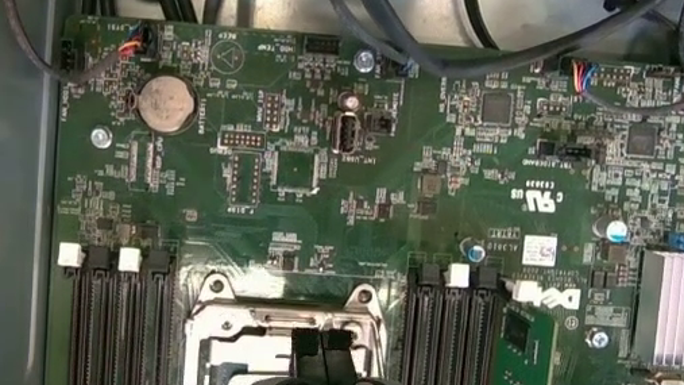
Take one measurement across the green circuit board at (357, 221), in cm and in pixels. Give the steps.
Real size ≈ 22.4 cm
Opposite edges: (56, 183), (638, 257)
Size in the image = √((638 − 56)² + (257 − 183)²) = 587 px
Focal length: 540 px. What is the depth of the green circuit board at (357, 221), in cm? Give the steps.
Distance from the camera = focal length × real size ÷ size in the image = 540 × 22.4 ÷ 587 = 20.6 cm
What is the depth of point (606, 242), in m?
0.205
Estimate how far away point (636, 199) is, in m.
0.205
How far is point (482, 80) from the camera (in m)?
0.201
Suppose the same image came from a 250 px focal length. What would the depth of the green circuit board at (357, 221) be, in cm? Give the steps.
Distance from the camera = focal length × real size ÷ size in the image = 250 × 22.4 ÷ 587 = 9.5 cm
